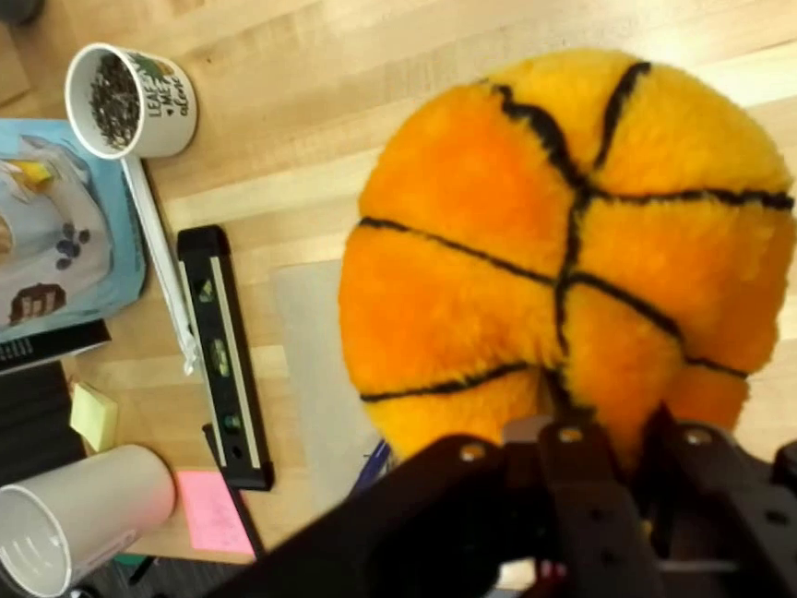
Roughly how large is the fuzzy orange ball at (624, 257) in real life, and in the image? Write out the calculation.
Real span ≈ 9.8 cm
Opposite edges: (345, 249), (788, 263)
Apparent span = √((788 − 345)² + (263 − 249)²) = 443 px
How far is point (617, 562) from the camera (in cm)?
8.6
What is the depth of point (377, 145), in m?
0.466
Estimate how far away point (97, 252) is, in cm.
51.1
